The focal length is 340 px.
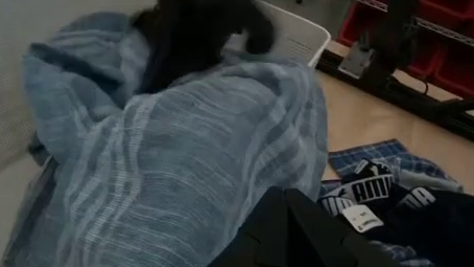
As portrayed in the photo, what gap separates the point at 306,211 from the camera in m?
0.084

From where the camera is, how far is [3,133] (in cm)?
39.8

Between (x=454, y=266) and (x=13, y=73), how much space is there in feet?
1.701

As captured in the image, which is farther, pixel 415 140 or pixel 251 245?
pixel 415 140

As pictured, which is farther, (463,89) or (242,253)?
(463,89)

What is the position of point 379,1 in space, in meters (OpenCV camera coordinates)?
(0.740, -0.682, 1.725)

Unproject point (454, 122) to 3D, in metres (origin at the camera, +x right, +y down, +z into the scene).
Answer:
(0.456, -0.024, 0.679)

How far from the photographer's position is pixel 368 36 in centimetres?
77.3

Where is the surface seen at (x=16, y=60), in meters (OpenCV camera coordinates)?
(-0.239, -0.079, 0.381)

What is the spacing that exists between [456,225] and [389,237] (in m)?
0.069

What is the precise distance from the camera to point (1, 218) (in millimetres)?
367

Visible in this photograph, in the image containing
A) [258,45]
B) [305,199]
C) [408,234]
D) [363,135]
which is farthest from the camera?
[363,135]

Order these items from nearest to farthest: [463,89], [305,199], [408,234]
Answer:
1. [305,199]
2. [408,234]
3. [463,89]

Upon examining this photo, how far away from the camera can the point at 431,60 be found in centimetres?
178.0

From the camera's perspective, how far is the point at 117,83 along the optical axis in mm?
272

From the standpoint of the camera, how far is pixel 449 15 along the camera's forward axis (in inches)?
62.65

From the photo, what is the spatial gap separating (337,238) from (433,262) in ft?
1.140

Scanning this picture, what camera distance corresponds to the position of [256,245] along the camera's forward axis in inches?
2.64

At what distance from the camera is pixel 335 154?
546 mm

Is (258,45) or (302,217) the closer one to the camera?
(302,217)

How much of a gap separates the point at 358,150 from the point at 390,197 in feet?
0.520

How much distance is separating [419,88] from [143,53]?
67.4cm
